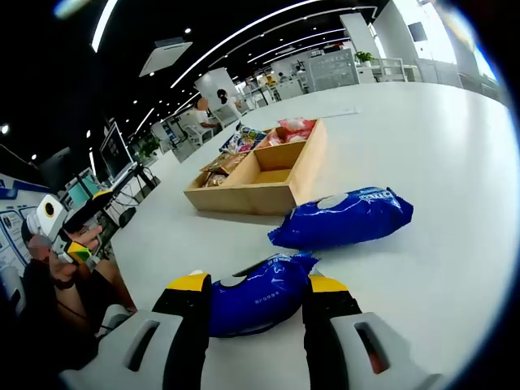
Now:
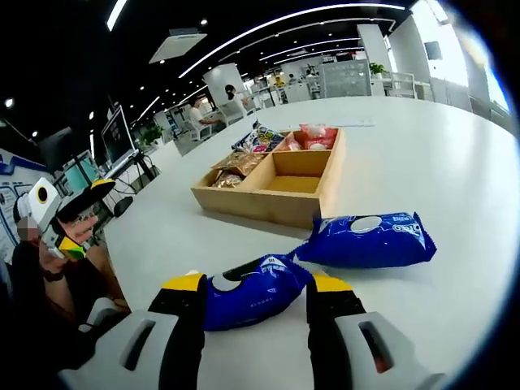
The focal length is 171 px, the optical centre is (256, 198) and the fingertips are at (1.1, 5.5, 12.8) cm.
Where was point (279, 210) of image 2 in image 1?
[258, 201]
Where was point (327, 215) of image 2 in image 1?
[303, 201]
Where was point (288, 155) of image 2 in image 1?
[268, 150]
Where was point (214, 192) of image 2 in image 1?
[202, 192]
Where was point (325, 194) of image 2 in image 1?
[298, 181]
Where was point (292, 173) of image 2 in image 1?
[274, 167]
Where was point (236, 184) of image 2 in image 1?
[221, 183]
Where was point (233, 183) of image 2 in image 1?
[219, 182]
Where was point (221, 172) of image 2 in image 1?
[210, 174]
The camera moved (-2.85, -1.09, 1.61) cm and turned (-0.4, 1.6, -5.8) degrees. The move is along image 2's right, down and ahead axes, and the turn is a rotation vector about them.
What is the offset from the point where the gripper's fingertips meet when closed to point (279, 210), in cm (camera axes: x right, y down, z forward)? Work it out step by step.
Same point in image 1: (258, 201)
Lens distortion: small
Corrected for the turn = (258, 201) rotated by (0.4, -1.6, 5.8) degrees = (253, 200)
Shift in x = 253 - 279 = -26 px
Pixels from centre = 253 - 256 = -3 px
Depth = (focal length × move right - pixels from centre × move ahead) / shift = (171 × (-2.85) - (-3) × 1.61) / (-26) = (-487.35 - (-4.83)) / (-26) = -482.52 / (-26) = 18.6 cm
Right of the camera = (x - centre x) × depth / focal length = (279 - 256) × 18.6 / 171 = 2.5 cm
Down from the camera = (y - centre y) × depth / focal length = (210 - 198) × 18.6 / 171 = 1.3 cm
From the fingertips = (right, down, depth) - fingertips = (2.5, 1.3, 18.6) - (1.1, 5.5, 12.8) = (1.4, -4.2, 5.8) cm
Between the fingers? no
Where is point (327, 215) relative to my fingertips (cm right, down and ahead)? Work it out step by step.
Same point in image 1: (303, 201)
Lens distortion: too large to triangulate
Estimated depth ≈ 17.7 cm
Right of the camera ≈ 7.7 cm
Down from the camera ≈ 1.9 cm
From the fingertips = (right, down, depth) - fingertips = (7.7, 1.9, 17.7) - (1.1, 5.5, 12.8) = (6.6, -3.6, 4.9) cm
Between the fingers? no
